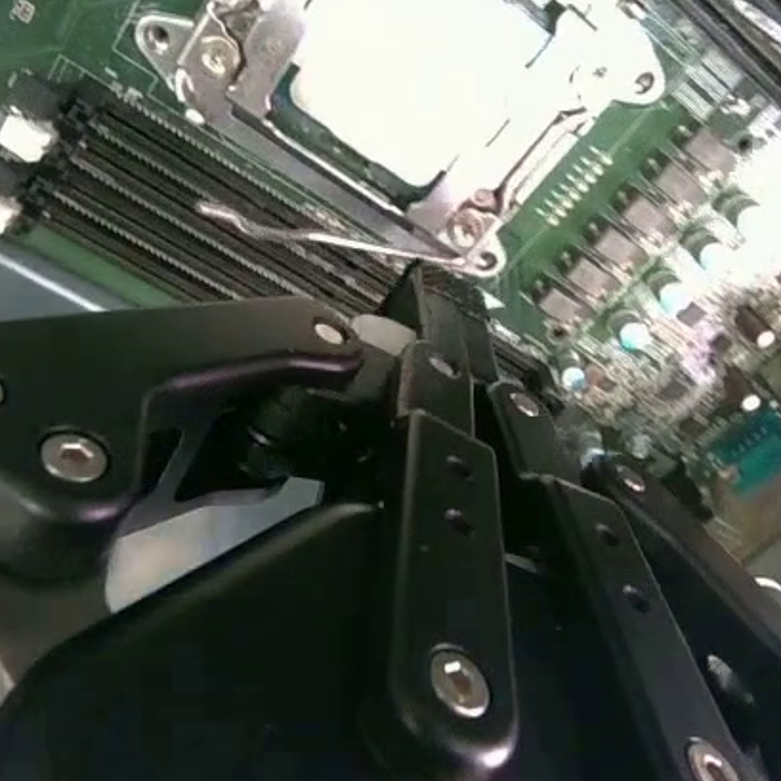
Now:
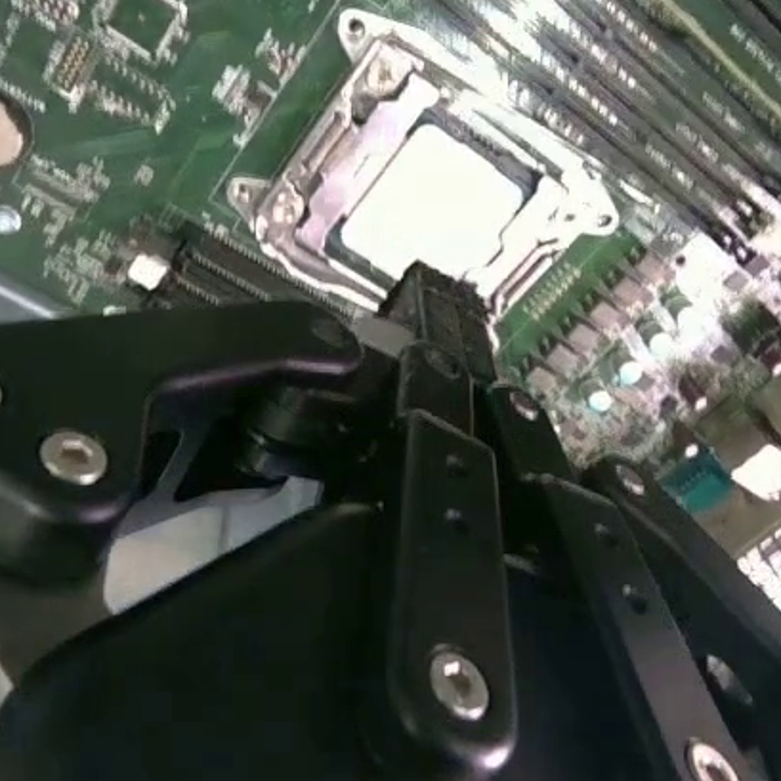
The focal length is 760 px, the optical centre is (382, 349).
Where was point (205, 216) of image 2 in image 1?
[110, 74]
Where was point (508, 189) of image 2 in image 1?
[517, 32]
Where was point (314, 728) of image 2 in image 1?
on the gripper
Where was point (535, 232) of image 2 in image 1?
[553, 96]
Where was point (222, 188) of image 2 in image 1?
[129, 30]
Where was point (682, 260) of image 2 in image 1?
[746, 144]
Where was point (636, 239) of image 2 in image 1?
[686, 112]
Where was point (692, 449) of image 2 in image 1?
[751, 402]
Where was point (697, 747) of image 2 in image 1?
on the gripper
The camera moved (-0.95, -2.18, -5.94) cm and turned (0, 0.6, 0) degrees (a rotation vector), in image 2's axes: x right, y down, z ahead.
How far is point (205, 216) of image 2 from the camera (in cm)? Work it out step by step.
Same point in image 1: (110, 74)
Lens distortion: small
Corrected for the turn = (110, 74) rotated by (0, -0.6, 0) degrees = (101, 73)
Disparity in y = 73 - 216 = -143 px
Pixels from centre = 73 - 349 = -276 px
Depth = (focal length · move down - pixels from centre · move ahead) / disparity = (760 · (-2.18) - (-276) · (-5.94)) / (-143) = (-1656.8 - 1639.44) / (-143) = -3296.24 / (-143) = 23.1 cm
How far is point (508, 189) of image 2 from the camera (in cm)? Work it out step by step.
Same point in image 1: (517, 32)
Lens distortion: small
Corrected for the turn = (517, 32) rotated by (0, -0.6, 0) degrees = (509, 33)
Disparity in y = 33 - 189 = -156 px
Pixels from centre = 33 - 349 = -316 px
Depth = (focal length · move down - pixels from centre · move ahead) / disparity = (760 · (-2.18) - (-316) · (-5.94)) / (-156) = (-1656.8 - 1877.04) / (-156) = -3533.84 / (-156) = 22.7 cm
